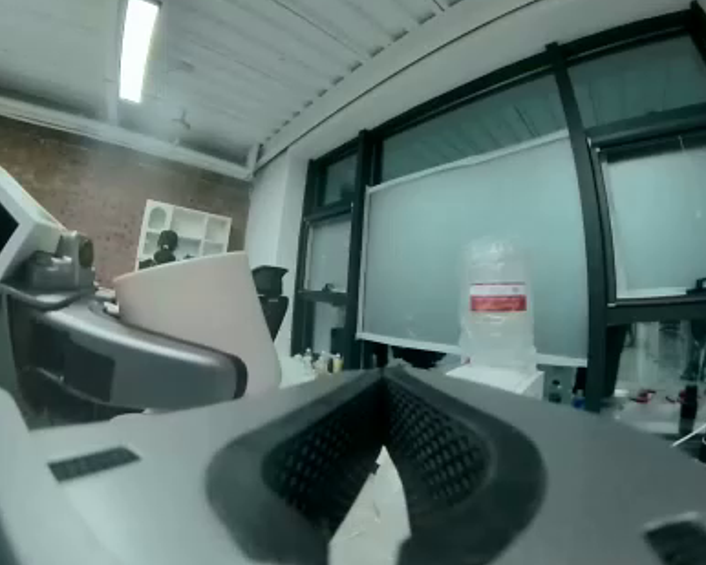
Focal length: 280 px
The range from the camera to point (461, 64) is 1.32 meters.
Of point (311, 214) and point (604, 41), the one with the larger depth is point (311, 214).
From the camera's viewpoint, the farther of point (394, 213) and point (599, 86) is point (394, 213).
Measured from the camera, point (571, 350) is 1.10 meters away.
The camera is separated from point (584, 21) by 0.76 meters.
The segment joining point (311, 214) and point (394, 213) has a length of 1.06 meters.
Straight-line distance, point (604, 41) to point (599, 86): 0.28 meters.
